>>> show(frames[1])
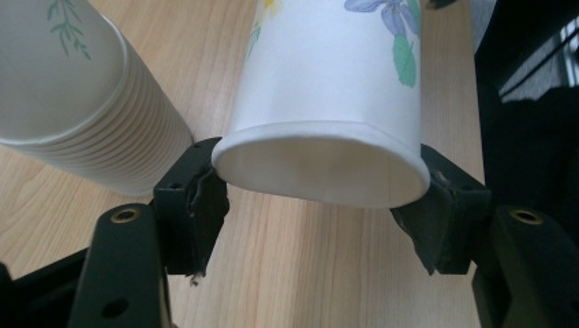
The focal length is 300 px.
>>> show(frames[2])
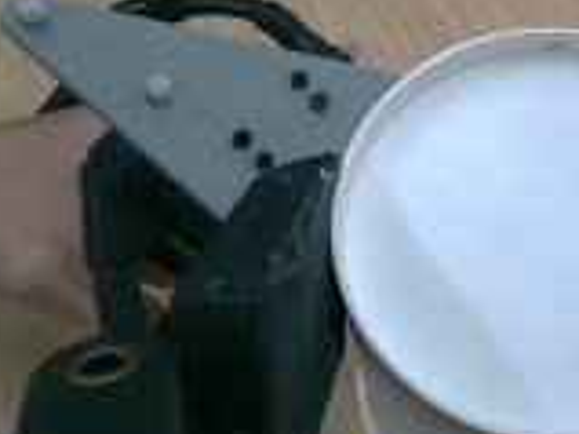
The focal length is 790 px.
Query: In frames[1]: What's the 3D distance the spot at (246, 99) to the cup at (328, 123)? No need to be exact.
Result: 2 centimeters.
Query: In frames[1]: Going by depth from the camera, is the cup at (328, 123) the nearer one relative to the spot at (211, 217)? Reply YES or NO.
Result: YES.
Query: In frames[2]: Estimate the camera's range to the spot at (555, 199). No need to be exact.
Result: 9 centimeters.
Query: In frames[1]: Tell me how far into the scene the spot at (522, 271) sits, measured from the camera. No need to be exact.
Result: 5 centimeters.
